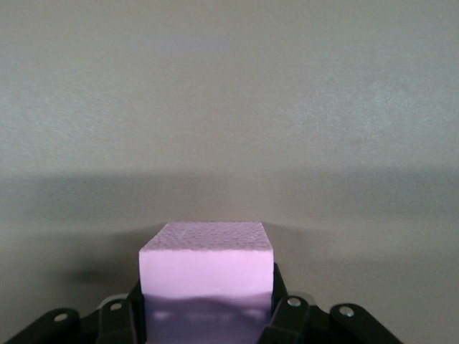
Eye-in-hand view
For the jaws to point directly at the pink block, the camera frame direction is up.
